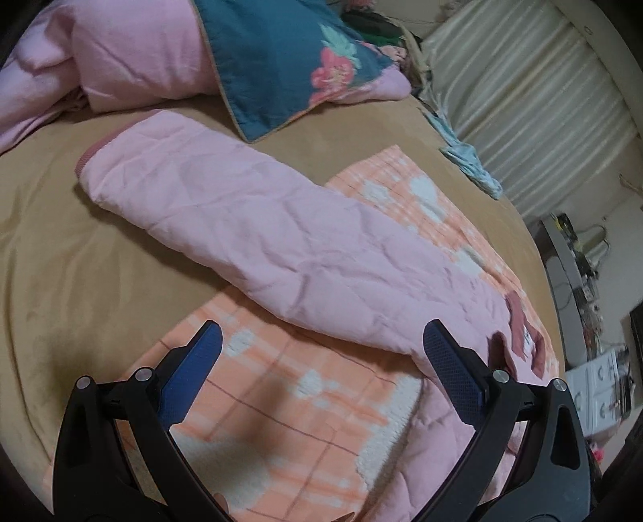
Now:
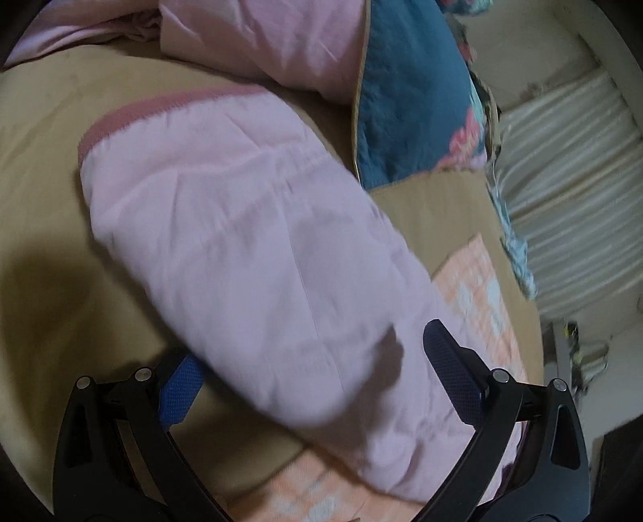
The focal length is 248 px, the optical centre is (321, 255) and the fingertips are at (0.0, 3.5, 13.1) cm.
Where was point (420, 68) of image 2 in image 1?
[254, 46]
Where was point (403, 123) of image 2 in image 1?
[259, 86]
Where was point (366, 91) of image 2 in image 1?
[224, 79]
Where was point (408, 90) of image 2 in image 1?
[253, 64]
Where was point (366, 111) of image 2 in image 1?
[230, 91]
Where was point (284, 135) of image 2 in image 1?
[173, 128]
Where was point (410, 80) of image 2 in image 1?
[250, 57]
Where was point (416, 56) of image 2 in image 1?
[248, 40]
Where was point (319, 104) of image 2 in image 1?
[207, 99]
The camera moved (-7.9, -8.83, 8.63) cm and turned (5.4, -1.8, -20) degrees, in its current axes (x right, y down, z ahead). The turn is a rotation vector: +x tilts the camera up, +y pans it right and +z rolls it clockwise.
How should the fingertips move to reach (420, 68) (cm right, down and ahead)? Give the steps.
Same point in image 1: (254, 46)
Lens distortion: too large to triangulate
Depth ≈ 17.3 cm
Right of the camera ≈ 9.5 cm
Down from the camera ≈ -18.0 cm
From the fingertips = (right, down, depth) - fingertips = (9.5, -18.0, 17.3) - (0.0, 3.5, 13.1) = (9.5, -21.5, 4.2) cm
Would closing now pinch that exact spot? no
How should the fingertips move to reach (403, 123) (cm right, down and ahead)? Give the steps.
Same point in image 1: (259, 86)
Lens distortion: too large to triangulate
Depth ≈ 21.4 cm
Right of the camera ≈ 8.3 cm
Down from the camera ≈ -13.3 cm
From the fingertips = (right, down, depth) - fingertips = (8.3, -13.3, 21.4) - (0.0, 3.5, 13.1) = (8.3, -16.8, 8.3) cm
Would closing now pinch that exact spot? no
